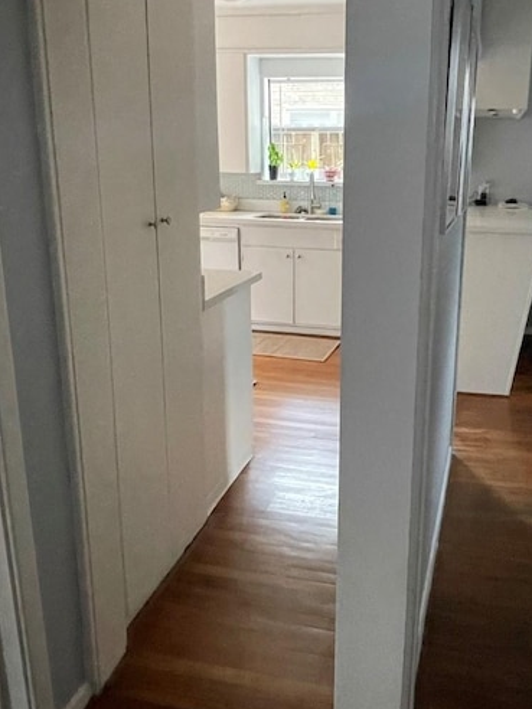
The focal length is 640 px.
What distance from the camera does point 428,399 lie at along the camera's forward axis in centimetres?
140

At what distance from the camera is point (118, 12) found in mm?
1567

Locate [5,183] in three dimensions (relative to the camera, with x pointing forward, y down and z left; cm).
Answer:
(128, -33, 49)

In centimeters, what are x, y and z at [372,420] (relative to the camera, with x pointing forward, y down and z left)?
(127, 13, -21)

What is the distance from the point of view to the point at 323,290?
182 inches

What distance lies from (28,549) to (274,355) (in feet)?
9.86

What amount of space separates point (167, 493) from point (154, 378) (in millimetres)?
408

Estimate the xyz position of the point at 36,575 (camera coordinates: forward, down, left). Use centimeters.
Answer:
(150, 48, 49)

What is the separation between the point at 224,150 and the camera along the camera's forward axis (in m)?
5.11

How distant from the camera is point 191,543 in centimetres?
236

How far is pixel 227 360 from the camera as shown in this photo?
255 centimetres

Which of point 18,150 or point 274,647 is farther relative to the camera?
point 274,647

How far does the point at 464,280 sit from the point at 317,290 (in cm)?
141

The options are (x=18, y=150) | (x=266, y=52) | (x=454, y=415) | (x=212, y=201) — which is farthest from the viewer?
(x=266, y=52)

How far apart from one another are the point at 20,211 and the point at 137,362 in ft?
2.01

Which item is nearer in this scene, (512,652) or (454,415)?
(512,652)

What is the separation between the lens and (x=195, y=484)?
2.35 m

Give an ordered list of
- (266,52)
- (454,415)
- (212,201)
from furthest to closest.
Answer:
(266,52), (454,415), (212,201)

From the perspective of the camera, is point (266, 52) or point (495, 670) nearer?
point (495, 670)

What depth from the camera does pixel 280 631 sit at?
76.1 inches

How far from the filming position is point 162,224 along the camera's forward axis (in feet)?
6.24

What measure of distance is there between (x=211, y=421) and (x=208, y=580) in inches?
22.3

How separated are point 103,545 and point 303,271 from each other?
320 centimetres
